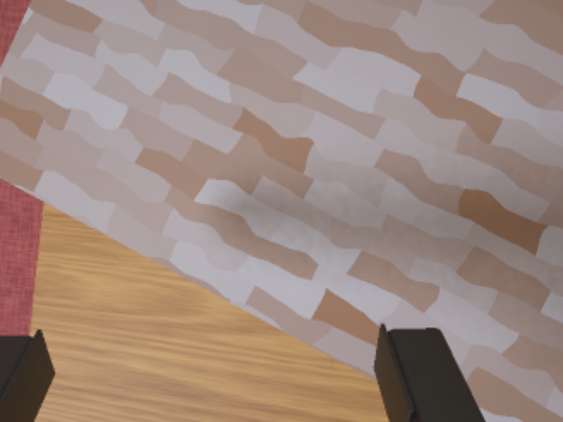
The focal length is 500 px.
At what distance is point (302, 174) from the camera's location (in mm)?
175

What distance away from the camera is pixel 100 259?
7.04 inches

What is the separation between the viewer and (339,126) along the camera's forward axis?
17.6cm

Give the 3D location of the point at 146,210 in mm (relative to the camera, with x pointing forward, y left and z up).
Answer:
(179, 49, 0)

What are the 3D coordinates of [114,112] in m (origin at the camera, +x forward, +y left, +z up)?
(0.182, 0.061, 0.036)

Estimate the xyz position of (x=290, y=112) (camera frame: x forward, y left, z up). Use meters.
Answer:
(0.177, -0.003, 0.034)

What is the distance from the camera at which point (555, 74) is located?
0.563ft

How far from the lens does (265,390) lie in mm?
171

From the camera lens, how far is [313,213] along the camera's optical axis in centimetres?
17.4

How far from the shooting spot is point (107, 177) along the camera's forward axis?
0.593 ft

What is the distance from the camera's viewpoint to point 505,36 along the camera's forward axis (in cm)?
17.4

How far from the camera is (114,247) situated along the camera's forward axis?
179 millimetres
